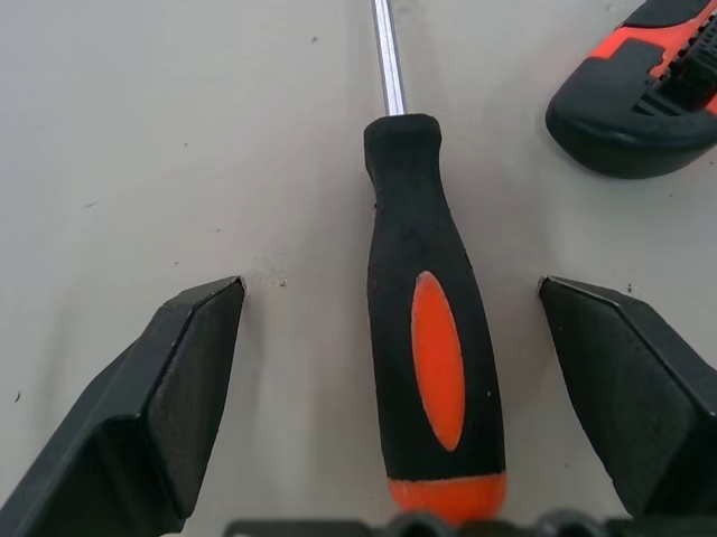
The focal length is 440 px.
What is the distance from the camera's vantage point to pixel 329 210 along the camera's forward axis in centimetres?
11.2

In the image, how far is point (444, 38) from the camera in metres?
0.12

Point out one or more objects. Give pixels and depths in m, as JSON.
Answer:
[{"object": "screwdriver", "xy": [430, 335], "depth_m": 0.081}]

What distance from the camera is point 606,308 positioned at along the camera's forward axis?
0.08 meters

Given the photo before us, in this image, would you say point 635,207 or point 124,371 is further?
point 635,207

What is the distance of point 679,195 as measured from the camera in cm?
11.0

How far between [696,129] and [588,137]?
22 millimetres

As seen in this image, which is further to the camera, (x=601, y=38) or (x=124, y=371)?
(x=601, y=38)

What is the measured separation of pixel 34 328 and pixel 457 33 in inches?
5.39

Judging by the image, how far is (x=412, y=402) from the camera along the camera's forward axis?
8.0 cm

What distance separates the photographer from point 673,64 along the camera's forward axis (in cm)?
10.1

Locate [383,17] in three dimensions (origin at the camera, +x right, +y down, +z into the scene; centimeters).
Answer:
(0.7, -7.2, 12.6)

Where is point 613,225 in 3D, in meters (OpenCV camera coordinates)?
(0.062, -0.011, 0.108)

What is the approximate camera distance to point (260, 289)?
0.11 m

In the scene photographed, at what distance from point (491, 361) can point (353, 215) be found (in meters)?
0.05

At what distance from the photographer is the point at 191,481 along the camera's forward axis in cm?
6.9

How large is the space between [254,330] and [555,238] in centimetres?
7.5

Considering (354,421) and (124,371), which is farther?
(354,421)
